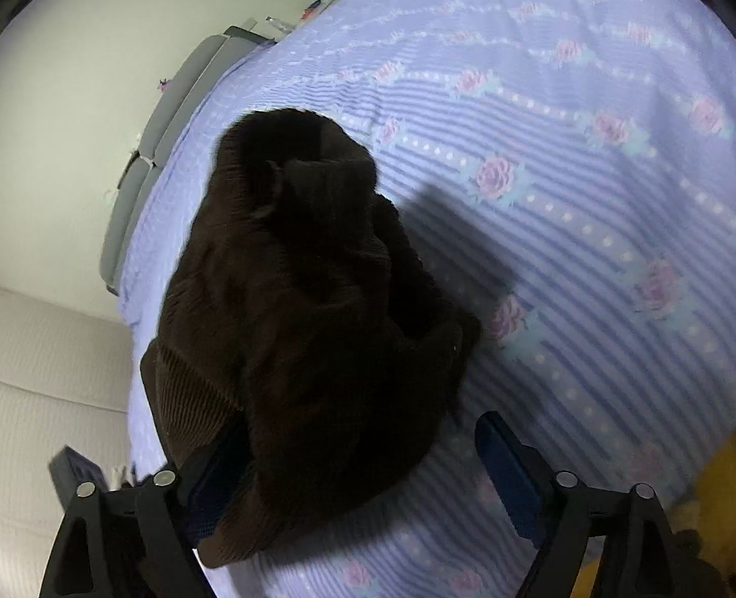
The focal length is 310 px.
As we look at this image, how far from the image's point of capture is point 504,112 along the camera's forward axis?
0.153 meters

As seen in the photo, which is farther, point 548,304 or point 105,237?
point 105,237

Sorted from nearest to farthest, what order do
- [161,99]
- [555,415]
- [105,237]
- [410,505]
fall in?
[555,415], [410,505], [161,99], [105,237]

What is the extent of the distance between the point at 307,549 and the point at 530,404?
180 mm

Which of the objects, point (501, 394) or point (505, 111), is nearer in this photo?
point (501, 394)

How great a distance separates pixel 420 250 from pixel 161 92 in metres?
2.225

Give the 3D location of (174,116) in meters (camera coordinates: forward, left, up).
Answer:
(1.307, 1.094, 1.078)

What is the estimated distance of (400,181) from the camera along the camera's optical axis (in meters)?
0.199

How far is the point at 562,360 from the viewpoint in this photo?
0.105 m

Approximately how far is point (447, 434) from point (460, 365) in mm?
33

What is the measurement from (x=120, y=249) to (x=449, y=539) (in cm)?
222.7

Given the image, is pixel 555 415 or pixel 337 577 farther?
pixel 337 577

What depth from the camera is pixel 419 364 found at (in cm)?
11.8

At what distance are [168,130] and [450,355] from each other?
1.974 meters

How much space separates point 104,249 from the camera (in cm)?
155.9

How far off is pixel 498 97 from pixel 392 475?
220 mm

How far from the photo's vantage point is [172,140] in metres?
1.351

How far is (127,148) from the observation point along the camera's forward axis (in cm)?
142.7

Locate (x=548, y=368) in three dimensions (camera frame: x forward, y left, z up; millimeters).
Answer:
(108, -73, -26)

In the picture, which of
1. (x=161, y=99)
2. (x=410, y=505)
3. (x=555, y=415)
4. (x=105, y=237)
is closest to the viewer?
(x=555, y=415)

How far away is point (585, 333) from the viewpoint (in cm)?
10.1

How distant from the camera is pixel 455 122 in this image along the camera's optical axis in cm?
18.0

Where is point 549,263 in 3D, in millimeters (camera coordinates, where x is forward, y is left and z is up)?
(120, -79, 17)
